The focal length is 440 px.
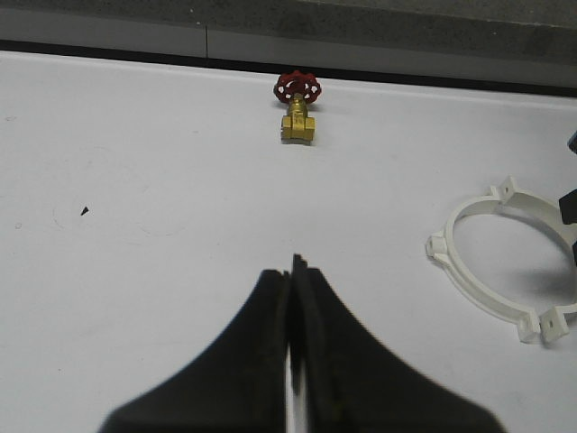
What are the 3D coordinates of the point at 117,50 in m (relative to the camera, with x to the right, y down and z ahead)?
(-0.203, -0.172, 0.527)

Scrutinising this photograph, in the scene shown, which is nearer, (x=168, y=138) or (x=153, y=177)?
(x=153, y=177)

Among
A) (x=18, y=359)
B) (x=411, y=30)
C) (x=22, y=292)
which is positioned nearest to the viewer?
(x=18, y=359)

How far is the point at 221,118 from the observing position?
48.0cm

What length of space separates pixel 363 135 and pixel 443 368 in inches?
9.97

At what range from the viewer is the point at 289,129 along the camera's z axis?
17.87 inches

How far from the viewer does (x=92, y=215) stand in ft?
1.241

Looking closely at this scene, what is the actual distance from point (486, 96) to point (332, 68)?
7.76 inches

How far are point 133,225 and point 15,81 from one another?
0.244 meters

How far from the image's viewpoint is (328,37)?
0.510 metres

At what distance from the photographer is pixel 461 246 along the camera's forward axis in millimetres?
401

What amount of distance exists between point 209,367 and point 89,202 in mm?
355

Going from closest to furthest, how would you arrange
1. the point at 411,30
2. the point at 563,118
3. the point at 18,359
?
the point at 18,359, the point at 411,30, the point at 563,118

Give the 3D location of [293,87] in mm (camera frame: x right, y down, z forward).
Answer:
(5, -118, 481)

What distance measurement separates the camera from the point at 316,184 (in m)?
0.432

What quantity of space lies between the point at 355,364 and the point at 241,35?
49.0 cm

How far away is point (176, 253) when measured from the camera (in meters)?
0.363

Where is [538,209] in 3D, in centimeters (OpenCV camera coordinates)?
(23.4, 1.2, 41.9)

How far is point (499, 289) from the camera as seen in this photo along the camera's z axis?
14.79 inches

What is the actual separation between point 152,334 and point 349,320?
264 millimetres

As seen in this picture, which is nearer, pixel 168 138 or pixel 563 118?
pixel 168 138

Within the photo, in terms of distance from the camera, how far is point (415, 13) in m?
0.480

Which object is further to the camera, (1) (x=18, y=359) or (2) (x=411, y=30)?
(2) (x=411, y=30)
